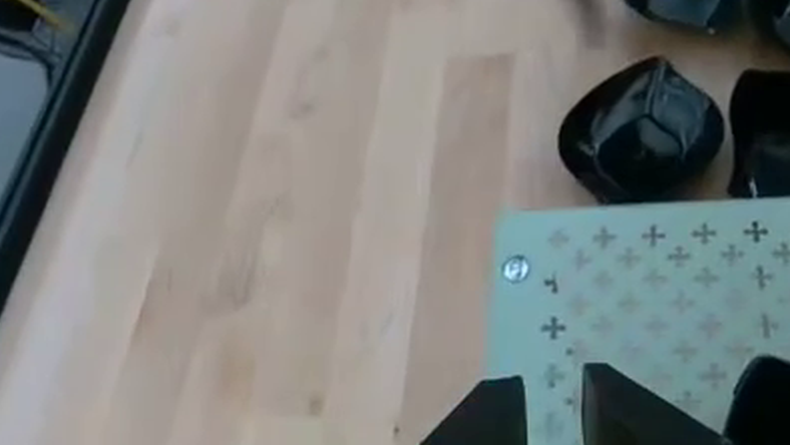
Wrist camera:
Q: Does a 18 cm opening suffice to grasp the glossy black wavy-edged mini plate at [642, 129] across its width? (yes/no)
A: Yes
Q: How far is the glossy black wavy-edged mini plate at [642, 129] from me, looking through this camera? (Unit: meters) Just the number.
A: 0.361
